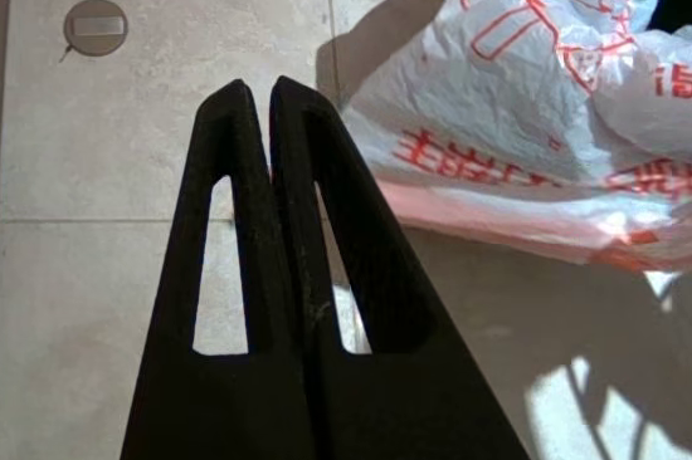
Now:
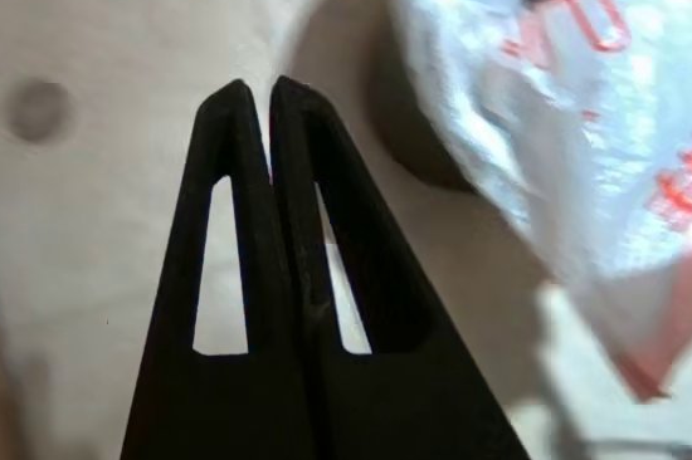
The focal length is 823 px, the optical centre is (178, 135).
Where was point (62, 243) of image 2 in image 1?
[82, 150]
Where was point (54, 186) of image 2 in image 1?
[90, 97]
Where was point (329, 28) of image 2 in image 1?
[391, 29]
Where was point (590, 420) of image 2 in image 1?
out of view
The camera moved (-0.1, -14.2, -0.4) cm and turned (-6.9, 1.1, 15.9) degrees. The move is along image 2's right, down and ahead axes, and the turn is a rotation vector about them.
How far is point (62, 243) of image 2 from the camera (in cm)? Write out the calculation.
In image 1: (82, 150)
Lens distortion: small
Corrected for the turn = (82, 150) rotated by (6.9, -1.1, -15.9) degrees = (60, 80)
Shift in y = 80 - 243 = -163 px
Pixels from centre = 80 - 135 = -55 px
Depth = (focal length · move down - pixels from centre · move ahead) / shift = (823 · (-14.2) - (-55) · (-0.4)) / (-163) = (-11686.6 - 22) / (-163) = -11708.6 / (-163) = 71.8 cm
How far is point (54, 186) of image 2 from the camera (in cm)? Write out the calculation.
In image 1: (90, 97)
Lens distortion: small
Corrected for the turn = (90, 97) rotated by (6.9, -1.1, -15.9) degrees = (52, 26)
Shift in y = 26 - 186 = -160 px
Pixels from centre = 26 - 135 = -109 px
Depth = (focal length · move down - pixels from centre · move ahead) / shift = (823 · (-14.2) - (-109) · (-0.4)) / (-160) = (-11686.6 - 43.6) / (-160) = -11730.2 / (-160) = 73.3 cm
